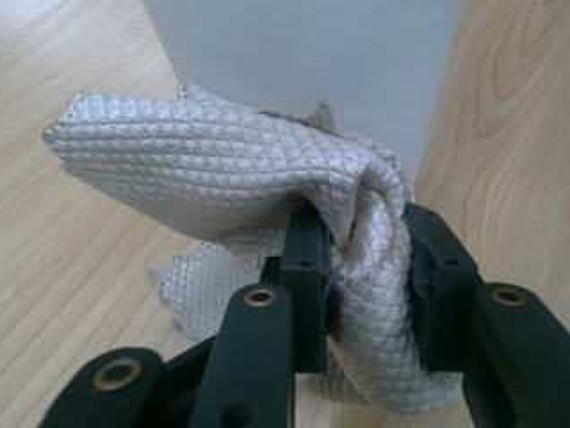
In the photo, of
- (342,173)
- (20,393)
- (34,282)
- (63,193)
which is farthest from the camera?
(63,193)

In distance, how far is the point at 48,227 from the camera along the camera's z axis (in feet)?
0.60

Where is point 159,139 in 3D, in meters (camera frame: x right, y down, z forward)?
(-0.026, -0.016, 0.084)

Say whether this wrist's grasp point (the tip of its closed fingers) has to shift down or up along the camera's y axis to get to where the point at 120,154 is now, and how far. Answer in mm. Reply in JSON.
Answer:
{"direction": "up", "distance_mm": 20}

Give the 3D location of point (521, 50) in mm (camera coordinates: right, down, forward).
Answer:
(132, -92, 204)

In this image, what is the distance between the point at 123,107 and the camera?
8.5 cm

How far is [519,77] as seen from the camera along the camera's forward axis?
0.19m

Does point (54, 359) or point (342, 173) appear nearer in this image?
point (342, 173)

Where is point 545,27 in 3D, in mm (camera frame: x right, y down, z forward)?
(152, -109, 210)

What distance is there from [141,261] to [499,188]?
15.9 cm

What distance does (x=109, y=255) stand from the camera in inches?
6.82

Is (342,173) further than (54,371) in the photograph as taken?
No

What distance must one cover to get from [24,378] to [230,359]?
137mm

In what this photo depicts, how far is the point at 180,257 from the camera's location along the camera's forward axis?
166mm

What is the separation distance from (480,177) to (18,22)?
0.30 m

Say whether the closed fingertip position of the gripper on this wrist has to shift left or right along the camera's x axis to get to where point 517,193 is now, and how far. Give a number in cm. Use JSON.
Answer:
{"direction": "right", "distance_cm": 8.2}

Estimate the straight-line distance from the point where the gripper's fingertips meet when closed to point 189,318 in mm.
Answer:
72

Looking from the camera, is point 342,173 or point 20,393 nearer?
point 342,173

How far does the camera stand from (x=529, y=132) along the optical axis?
17.7 centimetres

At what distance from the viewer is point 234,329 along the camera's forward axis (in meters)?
0.06

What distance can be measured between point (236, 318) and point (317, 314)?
1.6 cm

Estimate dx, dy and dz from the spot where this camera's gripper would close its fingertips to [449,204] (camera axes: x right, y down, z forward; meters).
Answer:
(0.052, -0.012, 0.051)

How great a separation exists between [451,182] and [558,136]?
0.06m

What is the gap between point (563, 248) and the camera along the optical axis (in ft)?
0.48

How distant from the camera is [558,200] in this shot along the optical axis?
15.8cm

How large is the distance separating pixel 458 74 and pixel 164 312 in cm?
18.6

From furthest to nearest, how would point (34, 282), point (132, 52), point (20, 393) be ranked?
point (132, 52) > point (34, 282) > point (20, 393)
